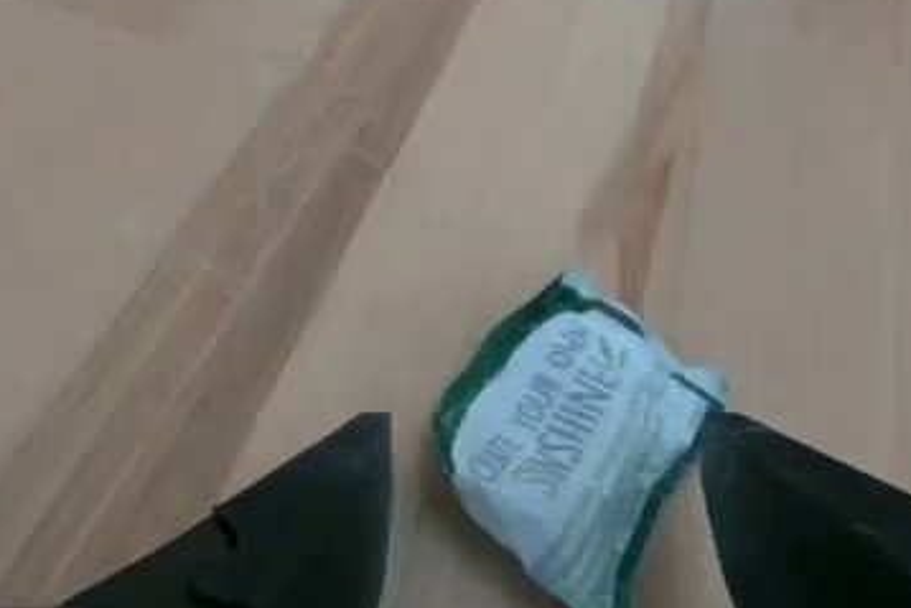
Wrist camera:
**Question:** What planar move lines the claw up with the pale green Stevia sachet at (576, 405), no forward motion? Tell me briefly.
**Answer:** Roughly 0.5 cm to the right and 0.1 cm up.

**Question:** How much farther forward along the tool axis is the pale green Stevia sachet at (576, 405) than the fingertips? Tell me briefly.
**Answer:** About 0.9 cm, forward only.

